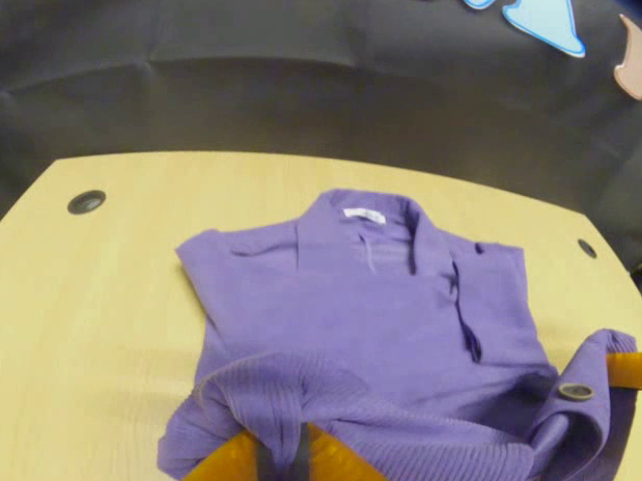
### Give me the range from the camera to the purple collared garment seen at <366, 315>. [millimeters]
around 304 millimetres

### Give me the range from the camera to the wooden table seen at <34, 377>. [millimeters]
around 205 millimetres

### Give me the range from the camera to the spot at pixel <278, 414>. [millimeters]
around 124 millimetres

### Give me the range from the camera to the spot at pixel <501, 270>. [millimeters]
around 358 millimetres

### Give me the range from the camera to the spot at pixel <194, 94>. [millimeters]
around 483 millimetres

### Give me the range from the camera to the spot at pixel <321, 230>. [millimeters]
around 393 millimetres

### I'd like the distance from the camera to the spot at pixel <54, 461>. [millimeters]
around 147 millimetres

